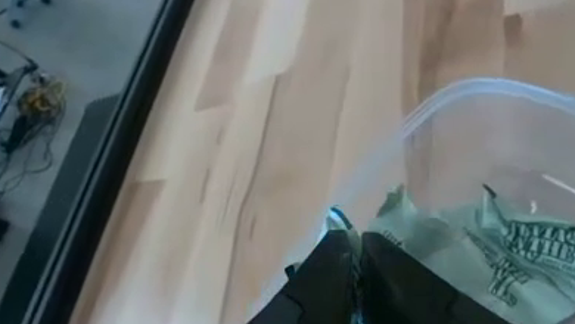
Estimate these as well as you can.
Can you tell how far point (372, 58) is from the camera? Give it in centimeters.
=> roughly 27.5 centimeters
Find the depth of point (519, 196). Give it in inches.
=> roughly 7.4 inches
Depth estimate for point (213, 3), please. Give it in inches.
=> roughly 16.5 inches
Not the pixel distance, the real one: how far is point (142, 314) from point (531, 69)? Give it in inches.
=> roughly 9.7 inches
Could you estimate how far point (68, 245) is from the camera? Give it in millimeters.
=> roughly 333 millimeters
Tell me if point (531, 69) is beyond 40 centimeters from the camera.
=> no
